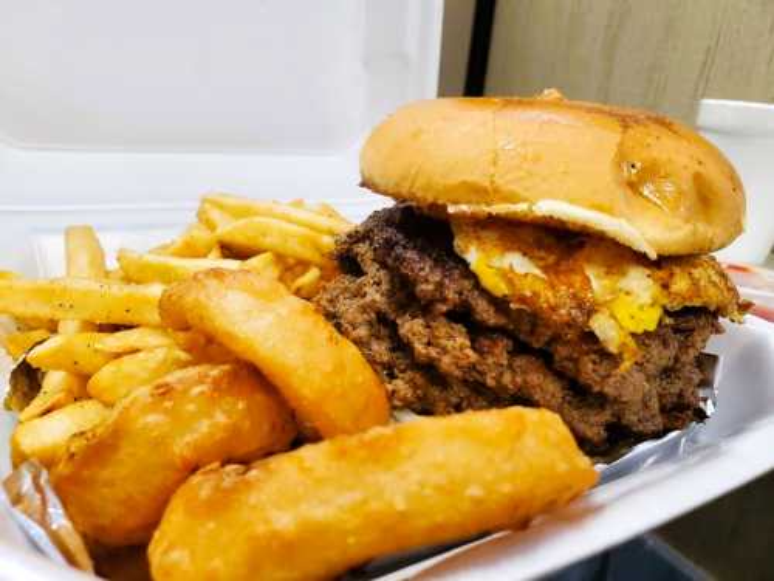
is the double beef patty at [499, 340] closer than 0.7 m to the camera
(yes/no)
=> yes
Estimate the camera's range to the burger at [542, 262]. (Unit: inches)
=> about 10.8 in
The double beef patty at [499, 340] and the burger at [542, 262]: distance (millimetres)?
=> about 24 mm
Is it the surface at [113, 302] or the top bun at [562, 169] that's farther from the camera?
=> the surface at [113, 302]
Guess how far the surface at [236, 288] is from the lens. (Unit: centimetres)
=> about 26.0 cm
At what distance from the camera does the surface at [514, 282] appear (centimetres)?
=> about 27.2 cm
